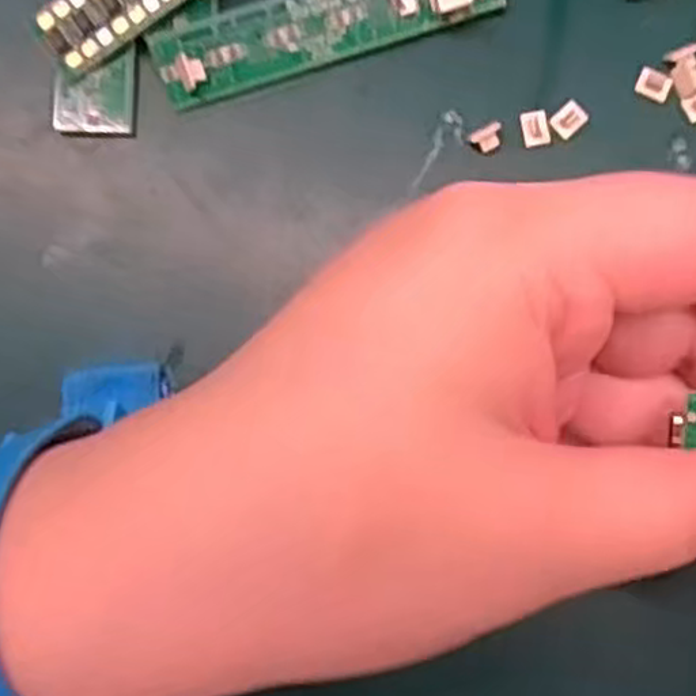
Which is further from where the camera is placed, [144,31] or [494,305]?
[144,31]

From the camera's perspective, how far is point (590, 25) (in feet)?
0.758

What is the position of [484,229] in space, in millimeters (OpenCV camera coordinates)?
(19, -17, 133)

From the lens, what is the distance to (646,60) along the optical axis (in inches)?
8.99

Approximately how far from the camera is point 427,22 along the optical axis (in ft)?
0.754

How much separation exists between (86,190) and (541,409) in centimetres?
14.3

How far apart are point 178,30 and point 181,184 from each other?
0.036 meters

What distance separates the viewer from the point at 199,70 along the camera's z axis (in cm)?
23.2

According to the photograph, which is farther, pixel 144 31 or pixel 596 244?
pixel 144 31

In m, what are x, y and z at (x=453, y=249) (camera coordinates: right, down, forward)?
(0.015, -0.014, 0.134)

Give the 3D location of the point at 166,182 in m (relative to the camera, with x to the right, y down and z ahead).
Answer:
(-0.042, -0.039, 0.237)

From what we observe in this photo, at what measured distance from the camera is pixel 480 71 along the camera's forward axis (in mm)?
232

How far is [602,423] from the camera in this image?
0.160 m

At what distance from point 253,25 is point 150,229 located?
0.054 meters

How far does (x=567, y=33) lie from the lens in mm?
232

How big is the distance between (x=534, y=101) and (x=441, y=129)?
24mm

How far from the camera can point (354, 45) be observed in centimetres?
23.3

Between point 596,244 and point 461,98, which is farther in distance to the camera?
point 461,98

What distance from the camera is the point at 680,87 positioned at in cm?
22.5

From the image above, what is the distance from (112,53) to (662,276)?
156mm
